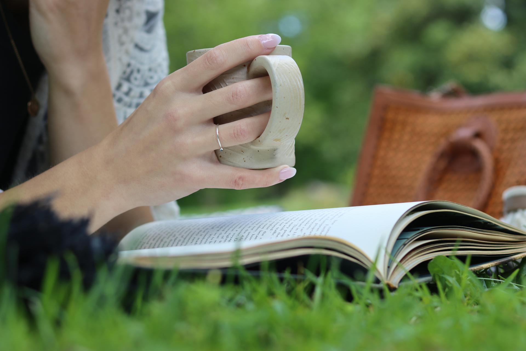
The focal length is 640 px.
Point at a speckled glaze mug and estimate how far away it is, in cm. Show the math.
Pixel: (279, 108)
Endpoints: (264, 56), (265, 167)
Span in pixels = sqrt((265 - 264)**2 + (167 - 56)**2) = 111 px
Real span ~ 8.2 cm
Distance = focal length * real span / span in pixels = 640 * 8.2 / 111 = 47.3 cm
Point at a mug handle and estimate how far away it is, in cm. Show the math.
Pixel: (281, 102)
Endpoints: (277, 54), (289, 165)
Span in pixels = sqrt((289 - 277)**2 + (165 - 54)**2) = 112 px
Real span ~ 7.9 cm
Distance = focal length * real span / span in pixels = 640 * 7.9 / 112 = 45.1 cm
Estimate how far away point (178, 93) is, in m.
0.475
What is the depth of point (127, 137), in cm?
48.7
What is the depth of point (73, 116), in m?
0.648
